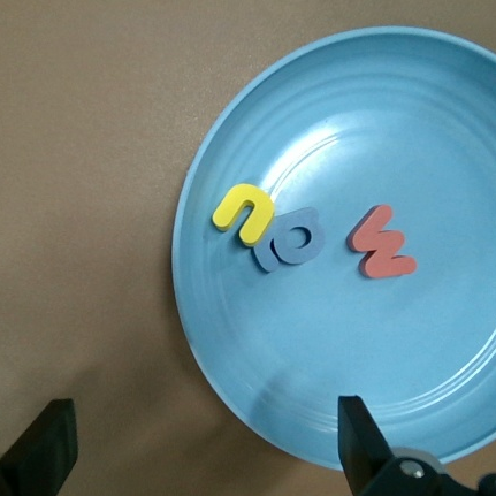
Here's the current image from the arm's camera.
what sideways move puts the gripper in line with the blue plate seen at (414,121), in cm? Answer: right by 9.6
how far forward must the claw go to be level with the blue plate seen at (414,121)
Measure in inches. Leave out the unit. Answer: 2.4
